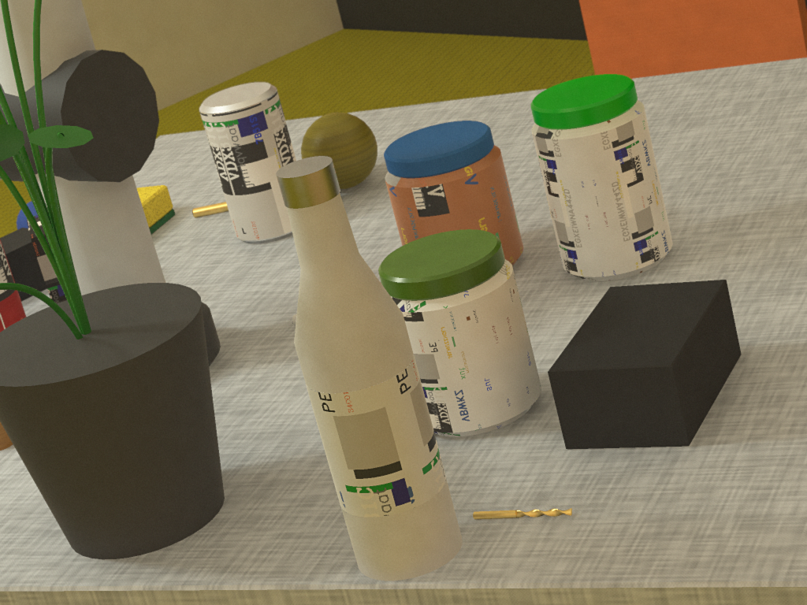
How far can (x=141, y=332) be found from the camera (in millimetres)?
1182

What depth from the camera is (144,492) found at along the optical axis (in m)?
1.185

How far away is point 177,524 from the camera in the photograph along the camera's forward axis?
3.949 feet

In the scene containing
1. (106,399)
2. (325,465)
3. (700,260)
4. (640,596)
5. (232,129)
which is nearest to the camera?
(640,596)

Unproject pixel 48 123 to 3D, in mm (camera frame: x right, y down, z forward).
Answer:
(-238, -120, 1356)

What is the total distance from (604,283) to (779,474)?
1.115 feet

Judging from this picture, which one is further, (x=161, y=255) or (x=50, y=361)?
(x=161, y=255)

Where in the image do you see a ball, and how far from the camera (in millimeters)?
[343,146], 1730 millimeters

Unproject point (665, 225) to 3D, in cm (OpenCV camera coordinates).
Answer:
(18.5, -5.4, 142.8)

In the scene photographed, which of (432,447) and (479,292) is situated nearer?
(432,447)

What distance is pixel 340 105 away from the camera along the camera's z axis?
5071 millimetres

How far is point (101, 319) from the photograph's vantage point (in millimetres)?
1221

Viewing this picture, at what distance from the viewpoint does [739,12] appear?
395.4 centimetres

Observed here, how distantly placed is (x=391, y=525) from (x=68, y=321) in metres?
0.241

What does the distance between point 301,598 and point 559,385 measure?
0.195 meters

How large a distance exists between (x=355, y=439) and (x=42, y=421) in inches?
7.94

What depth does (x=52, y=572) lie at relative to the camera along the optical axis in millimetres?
1212

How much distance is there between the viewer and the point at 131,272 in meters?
1.424
